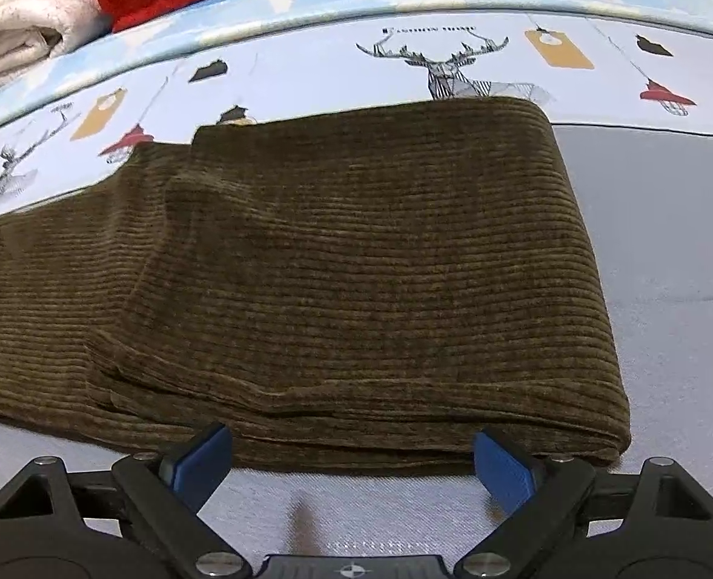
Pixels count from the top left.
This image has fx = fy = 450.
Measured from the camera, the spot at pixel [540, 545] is 59 mm away.
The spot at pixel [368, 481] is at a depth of 208 mm.
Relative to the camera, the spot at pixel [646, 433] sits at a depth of 197 mm.
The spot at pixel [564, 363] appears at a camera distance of 188 mm.
